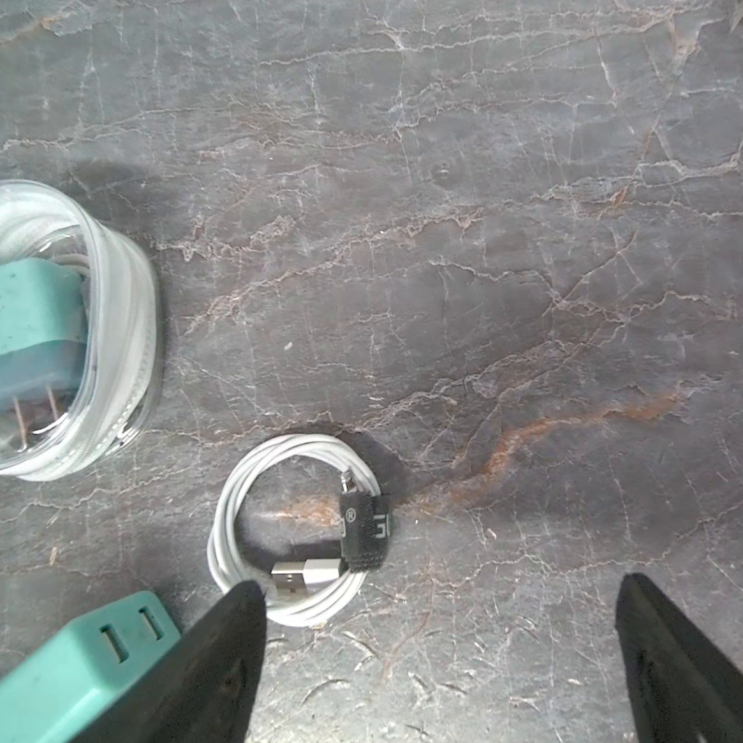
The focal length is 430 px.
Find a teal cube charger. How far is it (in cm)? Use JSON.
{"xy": [9, 312], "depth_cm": 15.9}
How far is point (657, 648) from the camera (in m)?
0.08
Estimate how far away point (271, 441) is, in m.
0.17
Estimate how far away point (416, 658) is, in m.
0.16
